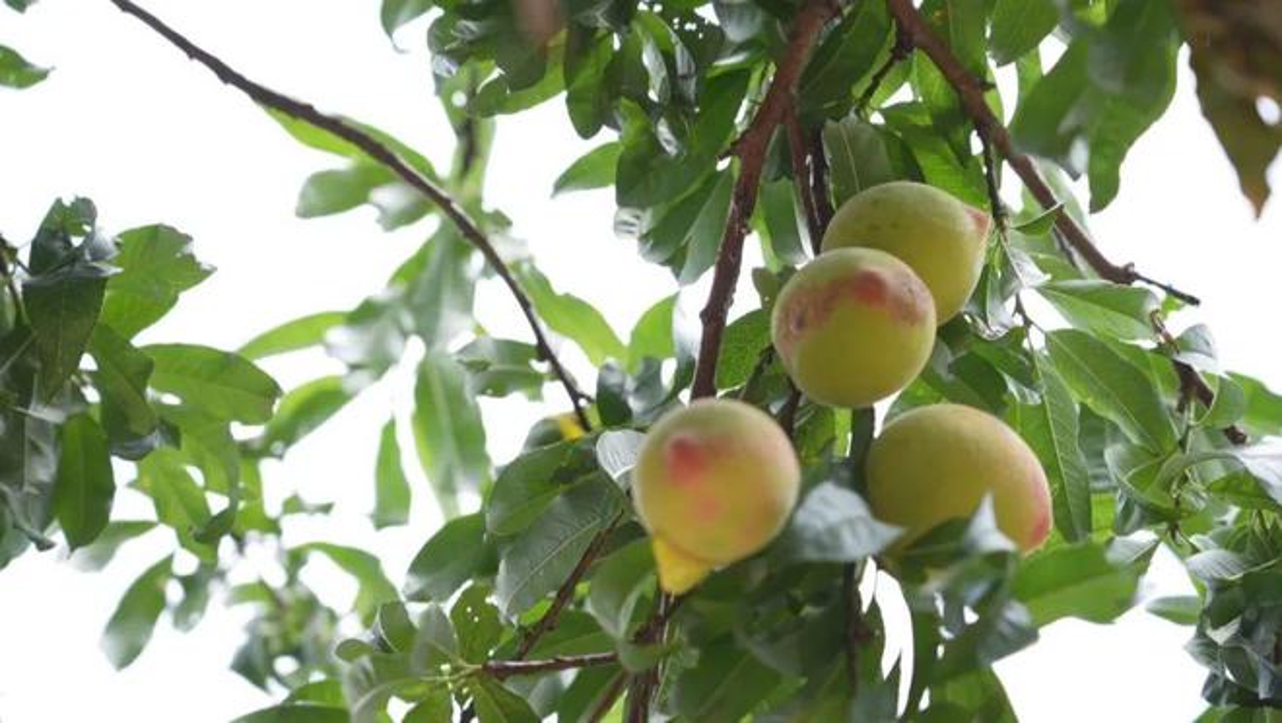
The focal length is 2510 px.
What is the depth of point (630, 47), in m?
1.027
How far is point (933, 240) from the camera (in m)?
0.869
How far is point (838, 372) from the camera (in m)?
0.810
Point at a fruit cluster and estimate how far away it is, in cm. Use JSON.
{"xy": [847, 364], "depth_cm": 80.8}
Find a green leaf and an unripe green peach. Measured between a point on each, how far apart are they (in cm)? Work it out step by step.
Green leaf: pixel (1059, 451), depth ≈ 98.9 cm
Unripe green peach: pixel (713, 488), depth ≈ 74.3 cm
Gap across the image ≈ 14.3 cm
Depth gap = 98.9 - 74.3 = 24.6 cm
Total distance = √(gap across the image² + depth gap²) = √(14.3² + 24.6²) = 28.5 cm
